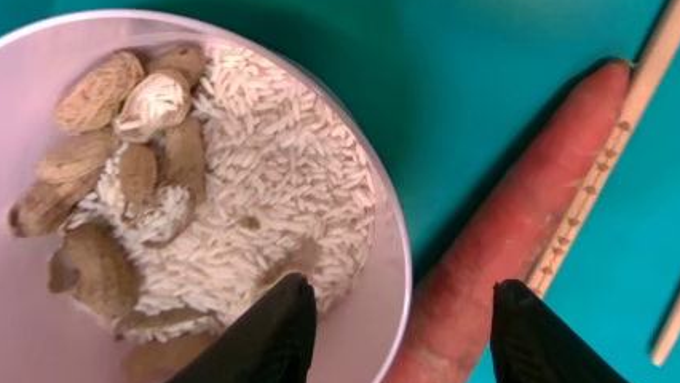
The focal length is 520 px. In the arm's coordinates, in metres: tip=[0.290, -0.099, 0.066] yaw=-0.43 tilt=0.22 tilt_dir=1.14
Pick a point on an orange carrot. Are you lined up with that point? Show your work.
Orange carrot: pixel (494, 251)
Where the gripper would land: (401, 239)
Error right in the picture ≈ 0.025 m
Error up in the picture ≈ -0.015 m
Picture right, in the arm's axes = (cos(yaw), sin(yaw)) = (cos(-0.43), sin(-0.43)) = (0.909, -0.417)
Picture up, in the arm's axes = (-sin(yaw), cos(yaw)) = (0.417, 0.909)
Move = error right * picture right + error up * picture up = 0.025 * (0.909, -0.417) + (-0.015) * (0.417, 0.909) = (0.016, -0.024) m
New position = tip + move = (0.290, -0.099) + (0.016, -0.024) = (0.306, -0.123) m
Distance to move = sqrt(0.016^2 + (-0.024)^2) = 0.029 m
Lined up (within 0.02 m)? 0.029 >= 0.02, so no
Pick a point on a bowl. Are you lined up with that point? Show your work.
Bowl: pixel (29, 348)
Where the gripper would land: (401, 239)
Error right in the picture ≈ -0.099 m
Error up in the picture ≈ -0.038 m
Picture right, in the arm's axes = (cos(yaw), sin(yaw)) = (cos(-0.43), sin(-0.43)) = (0.909, -0.417)
Picture up, in the arm's axes = (-sin(yaw), cos(yaw)) = (0.417, 0.909)
Move = error right * picture right + error up * picture up = -0.099 * (0.909, -0.417) + (-0.038) * (0.417, 0.909) = (-0.106, 0.007) m
New position = tip + move = (0.290, -0.099) + (-0.106, 0.007) = (0.184, -0.092) m
Distance to move = sqrt((-0.106)^2 + 0.007^2) = 0.106 m
Lined up (within 0.02 m)? 0.106 >= 0.02, so no
